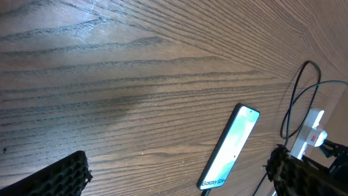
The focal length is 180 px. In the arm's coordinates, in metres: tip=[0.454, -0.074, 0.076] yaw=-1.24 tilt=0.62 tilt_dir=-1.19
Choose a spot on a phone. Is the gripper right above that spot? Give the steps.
Phone: pixel (231, 146)
Where the gripper would land: (119, 104)
Offset right in the image: about 0.173 m
Offset up in the image: about -0.124 m
Image right, in the arm's axes = (cos(yaw), sin(yaw)) = (cos(-1.24), sin(-1.24)) = (0.325, -0.946)
Image up, in the arm's axes = (-sin(yaw), cos(yaw)) = (0.946, 0.325)
Move = offset right * image right + offset up * image up = 0.173 * (0.325, -0.946) + (-0.124) * (0.946, 0.325) = (-0.061, -0.204) m
New position = tip + move = (0.454, -0.074) + (-0.061, -0.204) = (0.393, -0.278) m
Distance to move = sqrt((-0.061)^2 + (-0.204)^2) = 0.213 m
Lined up (within 0.02 m)? 0.213 >= 0.02, so no
